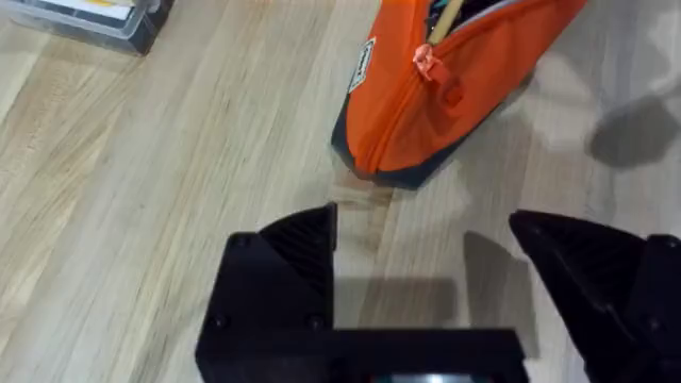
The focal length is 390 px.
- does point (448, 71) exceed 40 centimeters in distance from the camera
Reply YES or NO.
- NO
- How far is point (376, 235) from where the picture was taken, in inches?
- 11.2 inches
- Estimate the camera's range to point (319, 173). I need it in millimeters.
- 298 millimeters
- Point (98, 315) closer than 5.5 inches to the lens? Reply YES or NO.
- NO
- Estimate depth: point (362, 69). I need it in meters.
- 0.268 meters
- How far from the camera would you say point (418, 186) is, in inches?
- 11.4 inches
